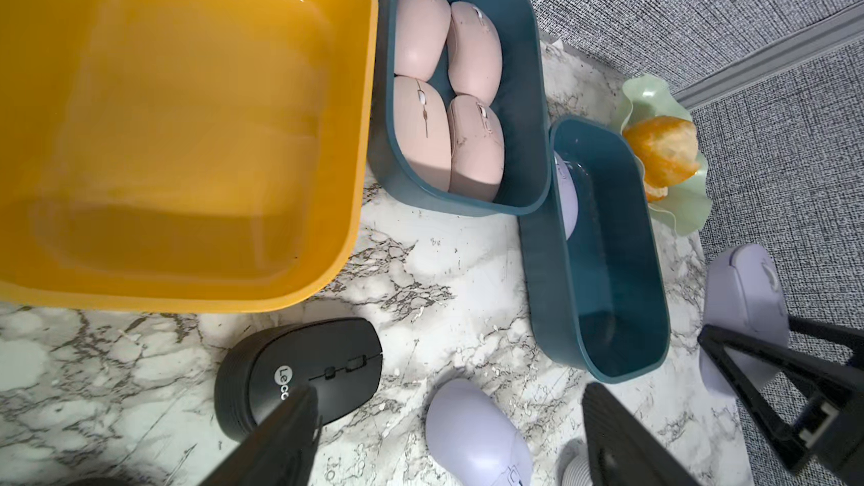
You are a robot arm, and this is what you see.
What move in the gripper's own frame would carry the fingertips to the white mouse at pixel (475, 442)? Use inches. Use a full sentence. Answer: The fingertips will meet the white mouse at pixel (475, 442) after a gripper-frame move of 0.9 in right, 6.4 in down and 3.3 in forward.
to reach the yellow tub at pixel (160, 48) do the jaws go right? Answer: no
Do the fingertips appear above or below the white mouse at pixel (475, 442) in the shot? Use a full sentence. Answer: The fingertips appear above the white mouse at pixel (475, 442) in the shot.
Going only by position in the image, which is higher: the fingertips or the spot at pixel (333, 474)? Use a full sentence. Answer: The fingertips are higher in the image.
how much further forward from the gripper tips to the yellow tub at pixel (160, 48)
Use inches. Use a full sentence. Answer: Measured along the approach axis, the fingertips are short of the yellow tub at pixel (160, 48) by 6.6 in.
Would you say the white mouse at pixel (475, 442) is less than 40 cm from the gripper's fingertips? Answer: yes
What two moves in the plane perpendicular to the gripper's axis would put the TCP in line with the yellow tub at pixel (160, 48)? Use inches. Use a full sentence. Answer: To line the gripper up with the yellow tub at pixel (160, 48) in its own frame, it should move 6.9 in left and 2.9 in up.
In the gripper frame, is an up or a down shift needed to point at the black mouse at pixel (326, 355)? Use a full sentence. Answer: For pointing at the black mouse at pixel (326, 355), the required vertical shift in the gripper frame is down.
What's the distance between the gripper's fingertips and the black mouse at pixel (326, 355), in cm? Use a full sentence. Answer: Measured at the fingertips, my distance to the black mouse at pixel (326, 355) is 13.5 cm.
